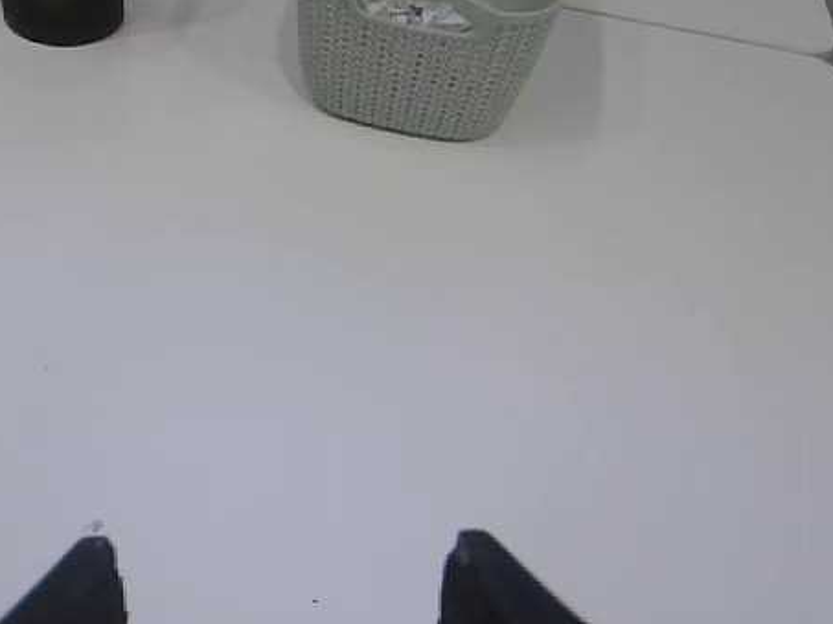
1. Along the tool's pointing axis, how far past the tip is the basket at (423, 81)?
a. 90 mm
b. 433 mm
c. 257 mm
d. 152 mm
b. 433 mm
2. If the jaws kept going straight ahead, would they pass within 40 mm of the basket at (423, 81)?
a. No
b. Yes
a. No
